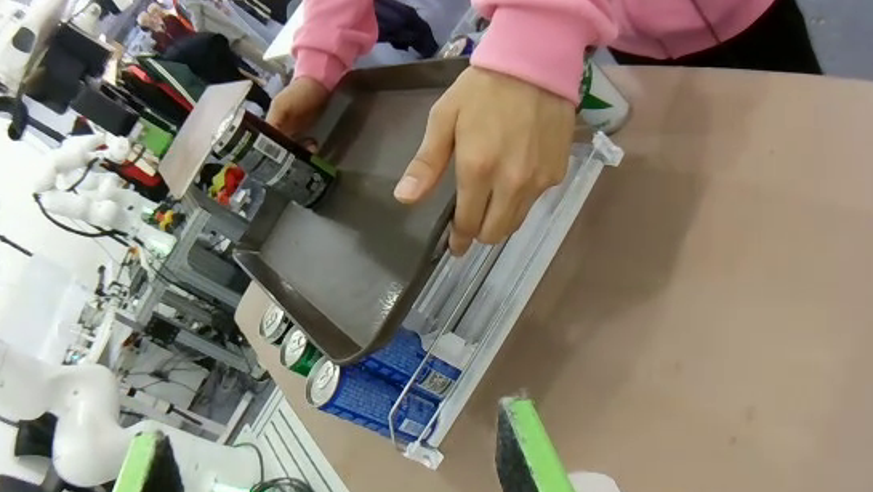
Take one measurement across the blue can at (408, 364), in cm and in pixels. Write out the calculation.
Physical size ≈ 4.7 cm
Edges: (400, 385), (419, 339)
Apparent size = √((419 − 400)² + (385 − 339)²) = 50 px
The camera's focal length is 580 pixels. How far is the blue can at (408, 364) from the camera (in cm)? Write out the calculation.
Depth = focal length × physical size ÷ apparent size = 580 × 4.7 ÷ 50 = 54.5 cm
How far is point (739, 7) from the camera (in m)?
0.556
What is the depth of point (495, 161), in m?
0.396
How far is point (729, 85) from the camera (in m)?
0.487
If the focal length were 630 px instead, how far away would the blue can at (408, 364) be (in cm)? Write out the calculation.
Depth = focal length × physical size ÷ apparent size = 630 × 4.7 ÷ 50 = 59.2 cm
